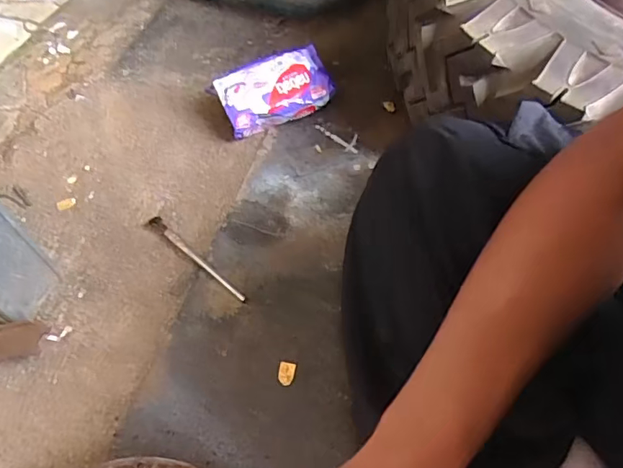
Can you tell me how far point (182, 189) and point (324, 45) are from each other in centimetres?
33.2

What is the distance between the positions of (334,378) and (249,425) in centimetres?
9.8

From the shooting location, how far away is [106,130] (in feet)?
2.455

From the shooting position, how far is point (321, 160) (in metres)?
0.700

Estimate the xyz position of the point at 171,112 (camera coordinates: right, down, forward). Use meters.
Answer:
(-0.207, -0.179, 0.760)

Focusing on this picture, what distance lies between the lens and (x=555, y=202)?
0.310 m

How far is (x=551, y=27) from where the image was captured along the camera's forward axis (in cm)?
49.5

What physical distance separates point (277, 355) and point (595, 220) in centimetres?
34.9

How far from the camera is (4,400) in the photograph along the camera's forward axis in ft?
1.765

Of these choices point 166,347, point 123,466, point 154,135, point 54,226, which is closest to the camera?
point 123,466

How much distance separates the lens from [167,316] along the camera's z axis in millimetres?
585

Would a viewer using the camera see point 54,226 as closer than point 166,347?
No

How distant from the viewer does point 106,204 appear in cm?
67.1

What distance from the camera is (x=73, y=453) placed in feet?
1.669

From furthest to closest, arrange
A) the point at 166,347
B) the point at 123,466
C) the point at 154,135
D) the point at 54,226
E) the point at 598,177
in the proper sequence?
the point at 154,135
the point at 54,226
the point at 166,347
the point at 123,466
the point at 598,177

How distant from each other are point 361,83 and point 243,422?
20.07 inches

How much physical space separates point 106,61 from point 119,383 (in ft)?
1.749

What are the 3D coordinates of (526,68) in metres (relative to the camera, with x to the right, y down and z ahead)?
(0.211, -0.163, 0.506)

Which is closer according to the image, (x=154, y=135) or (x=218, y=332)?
(x=218, y=332)

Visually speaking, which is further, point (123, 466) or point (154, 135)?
point (154, 135)

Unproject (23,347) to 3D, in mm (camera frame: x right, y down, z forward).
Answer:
(-311, 122, 553)

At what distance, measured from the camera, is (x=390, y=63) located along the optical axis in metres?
0.694

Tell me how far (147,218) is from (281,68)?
0.273m
